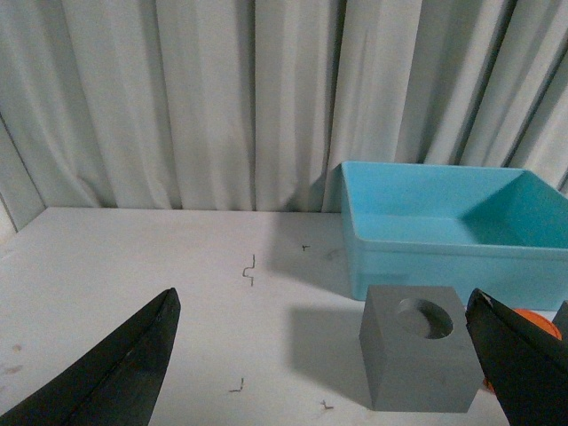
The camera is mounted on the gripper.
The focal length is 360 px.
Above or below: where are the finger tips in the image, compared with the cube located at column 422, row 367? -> above
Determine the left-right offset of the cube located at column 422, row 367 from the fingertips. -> 11.1 centimeters right
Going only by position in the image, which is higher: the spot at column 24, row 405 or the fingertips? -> the fingertips
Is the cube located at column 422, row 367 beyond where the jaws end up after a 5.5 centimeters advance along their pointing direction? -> yes
